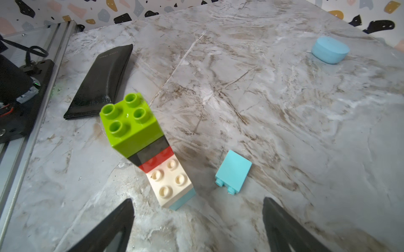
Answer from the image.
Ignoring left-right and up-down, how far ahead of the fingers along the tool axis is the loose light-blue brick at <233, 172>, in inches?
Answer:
About 2.7 inches.
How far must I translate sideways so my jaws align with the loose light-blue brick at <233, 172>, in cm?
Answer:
Approximately 4.1 centimetres to the right.
